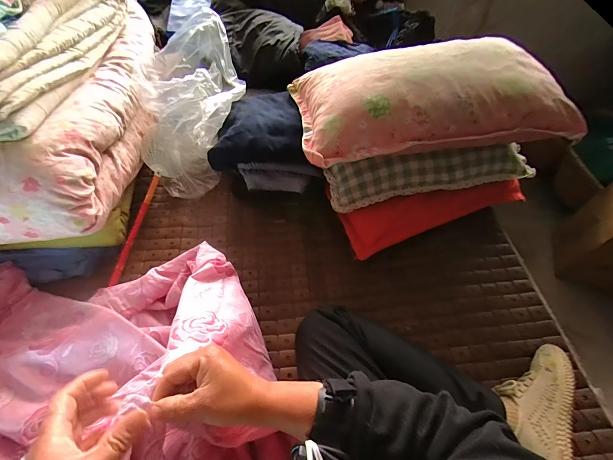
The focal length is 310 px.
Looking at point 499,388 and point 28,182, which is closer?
point 28,182

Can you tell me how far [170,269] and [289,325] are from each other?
0.884 ft

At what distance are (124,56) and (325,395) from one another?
94.1 cm

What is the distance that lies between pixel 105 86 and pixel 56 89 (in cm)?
13.4

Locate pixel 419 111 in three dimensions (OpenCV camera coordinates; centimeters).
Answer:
(22.2, -23.3, 60.6)

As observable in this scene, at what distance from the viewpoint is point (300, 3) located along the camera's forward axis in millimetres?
1036

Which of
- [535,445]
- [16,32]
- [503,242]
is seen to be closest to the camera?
[535,445]

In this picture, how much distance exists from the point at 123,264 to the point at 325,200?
0.483 m

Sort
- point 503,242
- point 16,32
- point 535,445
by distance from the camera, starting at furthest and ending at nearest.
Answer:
point 503,242 → point 16,32 → point 535,445

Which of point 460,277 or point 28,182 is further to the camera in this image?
point 460,277

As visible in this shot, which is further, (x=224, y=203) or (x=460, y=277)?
(x=224, y=203)

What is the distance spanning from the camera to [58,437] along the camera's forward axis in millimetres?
241

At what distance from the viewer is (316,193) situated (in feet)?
2.548

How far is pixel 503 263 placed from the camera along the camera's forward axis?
728 mm

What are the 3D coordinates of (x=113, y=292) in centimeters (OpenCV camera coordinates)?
(-38.3, 12.3, 61.3)

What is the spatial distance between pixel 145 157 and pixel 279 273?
45.8 centimetres

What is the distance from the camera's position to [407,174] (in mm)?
706

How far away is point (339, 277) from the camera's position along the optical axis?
705 mm

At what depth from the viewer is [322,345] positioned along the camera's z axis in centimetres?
49.9

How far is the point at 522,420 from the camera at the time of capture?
492 millimetres

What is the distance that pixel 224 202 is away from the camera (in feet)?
2.774

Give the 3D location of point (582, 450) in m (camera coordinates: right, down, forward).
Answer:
(0.472, 0.377, 0.528)

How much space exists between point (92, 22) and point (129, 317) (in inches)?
27.09
